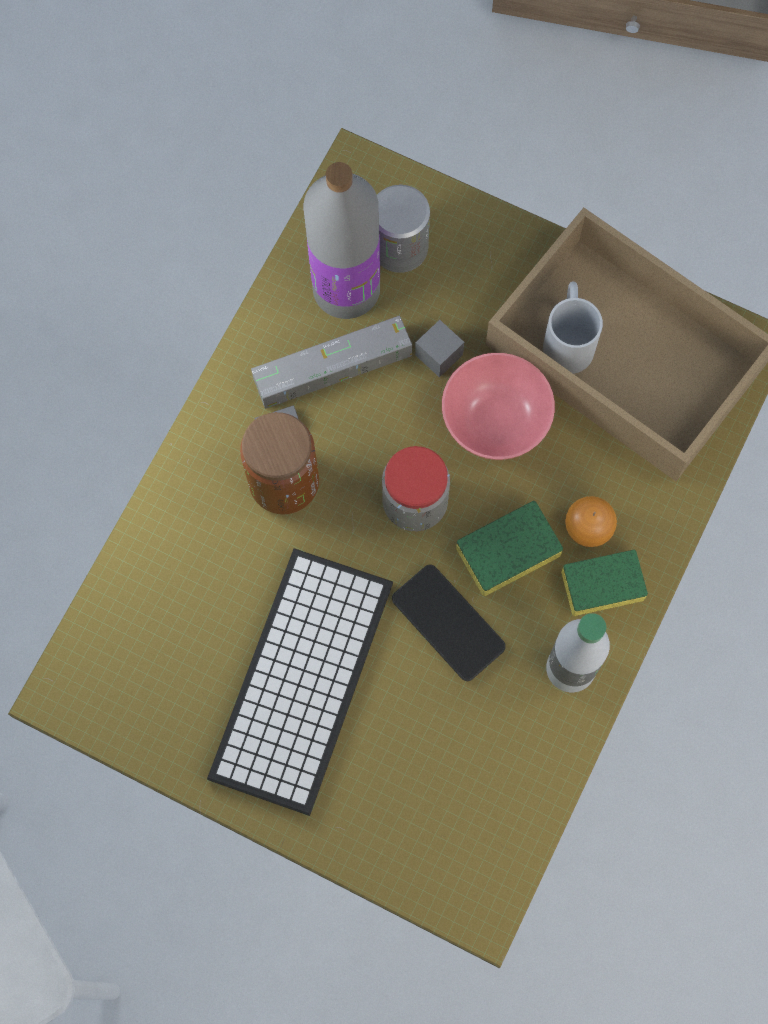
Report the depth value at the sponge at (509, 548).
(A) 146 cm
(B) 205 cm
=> (B)
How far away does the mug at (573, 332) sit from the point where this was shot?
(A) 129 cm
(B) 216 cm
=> (B)
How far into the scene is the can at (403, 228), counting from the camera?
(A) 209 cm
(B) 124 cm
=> (A)
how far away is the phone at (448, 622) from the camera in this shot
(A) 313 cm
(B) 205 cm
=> (B)
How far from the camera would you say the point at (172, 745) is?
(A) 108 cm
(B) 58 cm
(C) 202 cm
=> (C)
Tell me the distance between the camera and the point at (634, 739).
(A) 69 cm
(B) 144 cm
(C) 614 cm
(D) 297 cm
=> (D)
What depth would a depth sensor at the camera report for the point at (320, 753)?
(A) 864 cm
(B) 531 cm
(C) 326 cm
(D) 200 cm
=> (D)
